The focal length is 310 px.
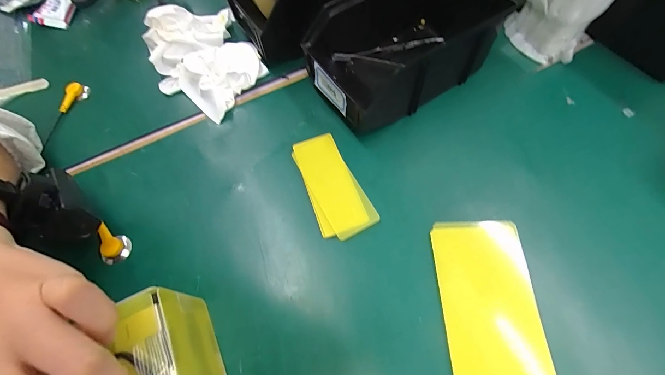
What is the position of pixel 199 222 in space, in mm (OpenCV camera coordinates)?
(-120, 31, 277)

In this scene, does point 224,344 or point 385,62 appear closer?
point 224,344

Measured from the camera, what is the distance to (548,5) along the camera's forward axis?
28.8cm

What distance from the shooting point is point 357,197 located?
0.270 meters

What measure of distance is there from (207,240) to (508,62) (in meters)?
0.356

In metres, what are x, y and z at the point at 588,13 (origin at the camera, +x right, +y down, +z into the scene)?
(0.238, -0.161, 0.285)

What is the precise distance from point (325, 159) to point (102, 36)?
1.259ft

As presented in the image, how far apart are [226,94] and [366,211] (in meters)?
0.190

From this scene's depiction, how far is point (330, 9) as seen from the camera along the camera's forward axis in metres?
0.277

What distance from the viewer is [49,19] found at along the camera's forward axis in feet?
1.374

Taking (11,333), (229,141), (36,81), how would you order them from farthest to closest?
(36,81)
(229,141)
(11,333)

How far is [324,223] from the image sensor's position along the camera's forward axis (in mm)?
264

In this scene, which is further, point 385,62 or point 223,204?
point 385,62

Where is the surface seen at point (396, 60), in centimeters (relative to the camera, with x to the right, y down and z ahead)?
(6.7, -13.3, 32.3)

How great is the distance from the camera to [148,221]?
0.902 feet

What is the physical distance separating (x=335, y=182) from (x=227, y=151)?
118mm

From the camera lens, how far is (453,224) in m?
0.259

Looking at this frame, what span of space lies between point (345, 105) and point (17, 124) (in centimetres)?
29.9

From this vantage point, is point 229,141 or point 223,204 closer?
point 223,204

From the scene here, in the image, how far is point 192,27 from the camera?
1.173 ft

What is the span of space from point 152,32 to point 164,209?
21.3cm

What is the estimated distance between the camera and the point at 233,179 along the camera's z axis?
0.294 meters

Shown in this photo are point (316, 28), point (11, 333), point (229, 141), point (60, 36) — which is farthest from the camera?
point (60, 36)
